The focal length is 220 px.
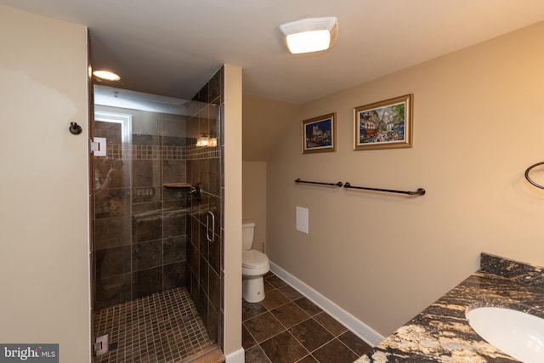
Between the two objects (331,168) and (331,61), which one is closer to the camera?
(331,61)

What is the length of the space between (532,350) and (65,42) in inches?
96.2

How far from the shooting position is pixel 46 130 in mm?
1057

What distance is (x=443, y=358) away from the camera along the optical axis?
0.66 m

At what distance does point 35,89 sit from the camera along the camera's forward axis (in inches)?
40.8

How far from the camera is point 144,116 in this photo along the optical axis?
86.6 inches

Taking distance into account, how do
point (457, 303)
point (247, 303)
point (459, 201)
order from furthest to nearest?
point (247, 303) > point (459, 201) > point (457, 303)

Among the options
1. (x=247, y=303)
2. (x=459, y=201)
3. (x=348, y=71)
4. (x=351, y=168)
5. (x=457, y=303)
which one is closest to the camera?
(x=457, y=303)

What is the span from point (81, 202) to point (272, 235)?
233cm

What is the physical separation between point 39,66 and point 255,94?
152 centimetres

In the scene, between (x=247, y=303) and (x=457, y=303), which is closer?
(x=457, y=303)

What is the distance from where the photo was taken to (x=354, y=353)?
176 cm

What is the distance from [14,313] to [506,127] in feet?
8.62

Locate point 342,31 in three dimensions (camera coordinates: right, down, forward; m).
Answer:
(0.37, -0.79, 1.16)

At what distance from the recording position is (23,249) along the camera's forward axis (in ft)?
3.38

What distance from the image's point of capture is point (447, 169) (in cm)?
143

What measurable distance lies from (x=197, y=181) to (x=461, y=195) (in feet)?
6.76

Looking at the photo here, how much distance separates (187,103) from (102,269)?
1829mm

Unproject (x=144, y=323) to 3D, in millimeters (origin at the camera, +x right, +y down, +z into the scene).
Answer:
(-1150, 1284, 1993)

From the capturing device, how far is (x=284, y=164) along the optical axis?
2.85 m

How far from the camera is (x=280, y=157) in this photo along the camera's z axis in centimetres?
290

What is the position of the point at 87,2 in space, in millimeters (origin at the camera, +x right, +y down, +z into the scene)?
(-802, -778, 959)

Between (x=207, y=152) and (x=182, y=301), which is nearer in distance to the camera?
(x=207, y=152)
